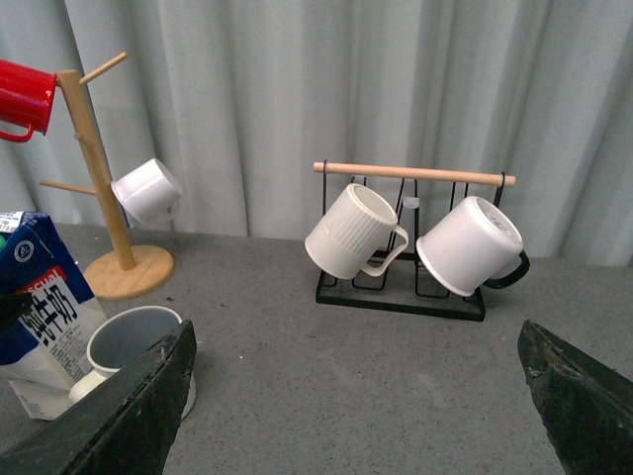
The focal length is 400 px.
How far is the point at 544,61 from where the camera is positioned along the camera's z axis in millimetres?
548

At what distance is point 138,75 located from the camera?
1.925 feet

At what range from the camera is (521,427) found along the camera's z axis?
1.255ft

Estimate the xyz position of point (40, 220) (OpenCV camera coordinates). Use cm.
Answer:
(-22.9, -1.8, 32.3)

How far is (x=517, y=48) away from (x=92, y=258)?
2.299 feet

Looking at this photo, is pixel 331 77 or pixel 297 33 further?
pixel 331 77

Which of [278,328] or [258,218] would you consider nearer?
[278,328]

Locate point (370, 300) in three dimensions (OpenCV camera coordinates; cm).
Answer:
(7.4, 8.0, 54.6)

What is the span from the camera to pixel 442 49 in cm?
54.5

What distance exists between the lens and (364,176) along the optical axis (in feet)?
1.75

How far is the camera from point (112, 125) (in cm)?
59.9

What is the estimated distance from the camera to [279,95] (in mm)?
567

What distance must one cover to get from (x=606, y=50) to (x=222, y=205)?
1.924ft

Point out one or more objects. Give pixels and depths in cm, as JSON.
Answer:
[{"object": "smooth white mug", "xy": [474, 248], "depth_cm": 43.5}, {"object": "red mug", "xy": [25, 99], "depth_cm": 41.9}, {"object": "ribbed white mug", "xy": [351, 233], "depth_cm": 46.5}, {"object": "small white cup", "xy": [149, 191], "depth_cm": 52.3}]

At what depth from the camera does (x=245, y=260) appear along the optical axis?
635 mm

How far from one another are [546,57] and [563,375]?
60.6cm

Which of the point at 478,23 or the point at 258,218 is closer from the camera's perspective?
the point at 478,23

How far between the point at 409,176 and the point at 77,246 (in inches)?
22.11
